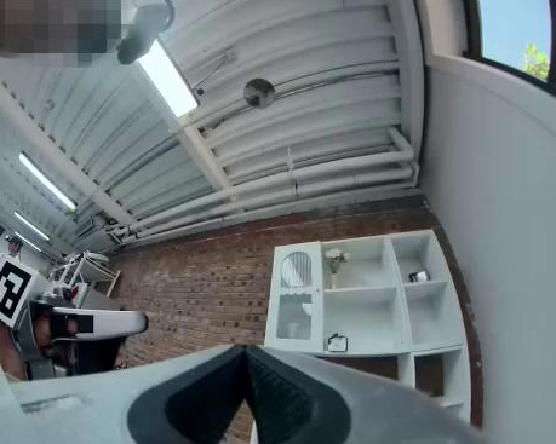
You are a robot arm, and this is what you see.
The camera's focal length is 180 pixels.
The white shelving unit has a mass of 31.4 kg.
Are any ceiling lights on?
Yes, several are lit.

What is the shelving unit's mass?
31.4 kg

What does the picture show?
A wide-angle view of a room with a brick wall, a white shelving unit and a white corrugated ceiling, with gripper fingers at the bottom edge.

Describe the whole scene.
A tilted wide-angle view shows a white ribbed ceiling with pipes and long bright lights above a reddish-brown brick wall. A white shelving unit with a few small items stands against the brick, beside a plain white wall with a window at the upper right. Dark gripper fingers show at the bottom, and equipment with a black-and-white marker is at the left.

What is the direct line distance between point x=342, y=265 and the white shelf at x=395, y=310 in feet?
Somewhere around 1.4 feet.

